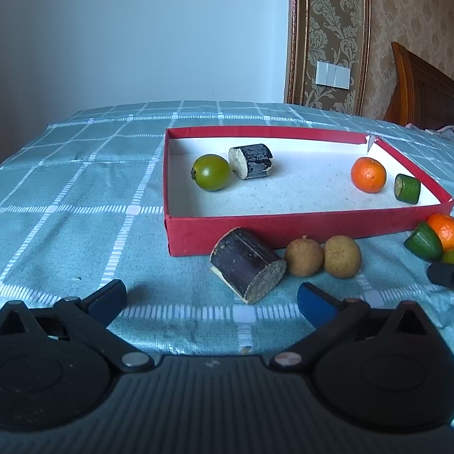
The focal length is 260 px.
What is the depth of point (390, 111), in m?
0.937
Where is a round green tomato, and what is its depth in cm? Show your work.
Pixel: (211, 172)
Opposite edges: (192, 164), (229, 179)
Apparent size = sqrt((229 - 192)**2 + (179 - 164)**2) = 40 px
Real size ~ 3.5 cm
Depth = focal length * real size / apparent size = 260 * 3.5 / 40 = 22.8 cm
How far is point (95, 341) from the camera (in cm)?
6.6
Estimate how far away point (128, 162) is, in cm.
30.0
